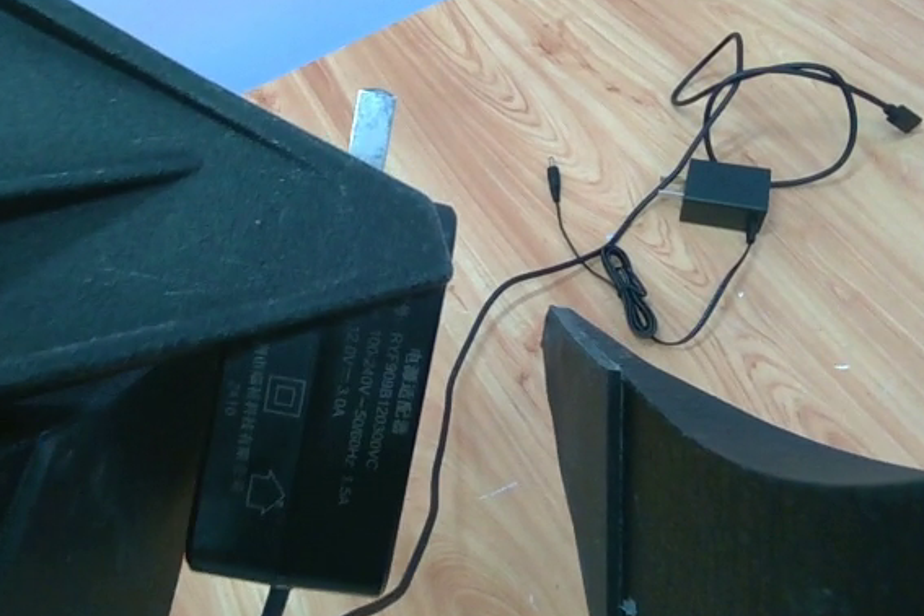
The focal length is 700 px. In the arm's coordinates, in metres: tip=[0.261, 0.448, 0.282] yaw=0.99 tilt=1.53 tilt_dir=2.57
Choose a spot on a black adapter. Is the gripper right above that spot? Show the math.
Black adapter: pixel (323, 387)
Spot straight below the gripper: (476, 591)
Error right in the picture ≈ -0.001 m
Error up in the picture ≈ -0.032 m (measured in the arm's xy plane; from this camera angle, the point appears above the landing spot)
Picture right, in the arm's axes = (cos(yaw), sin(yaw)) = (cos(0.99), sin(0.99)) = (0.549, 0.836)
Picture up, in the arm's axes = (-sin(yaw), cos(yaw)) = (-0.836, 0.549)
Move = error right * picture right + error up * picture up = -0.001 * (0.549, 0.836) + (-0.032) * (-0.836, 0.549) = (0.026, -0.018) m
Goal = tip + move = (0.261, 0.448) + (0.026, -0.018) = (0.287, 0.430) m
Length of the move = sqrt(0.026^2 + (-0.018)^2) = 0.032 m
Lined up (within 0.02 m)? 0.032 >= 0.02, so no
